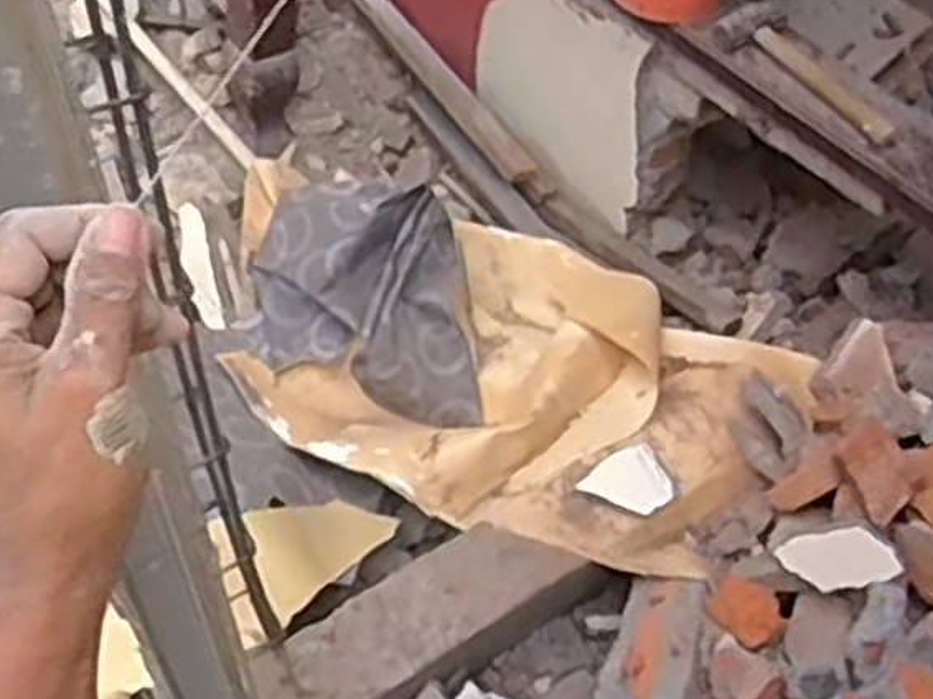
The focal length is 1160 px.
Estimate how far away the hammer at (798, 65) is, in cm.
159.6
